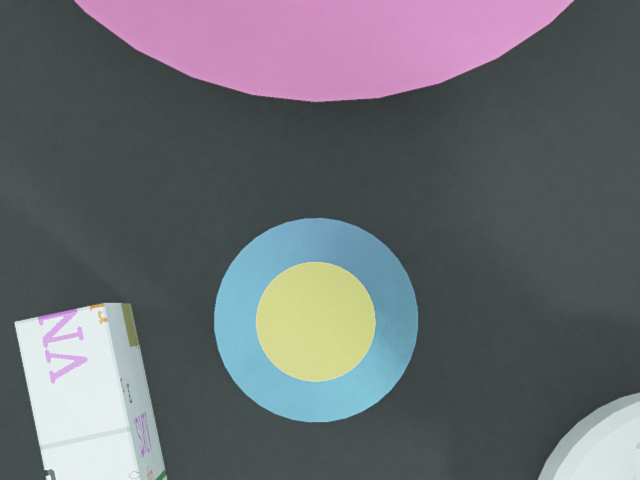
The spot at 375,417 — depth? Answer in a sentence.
The depth is 553 millimeters.

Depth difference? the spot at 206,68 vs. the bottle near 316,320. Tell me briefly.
About 124 millimeters.

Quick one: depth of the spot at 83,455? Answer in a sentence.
The depth is 483 millimeters.

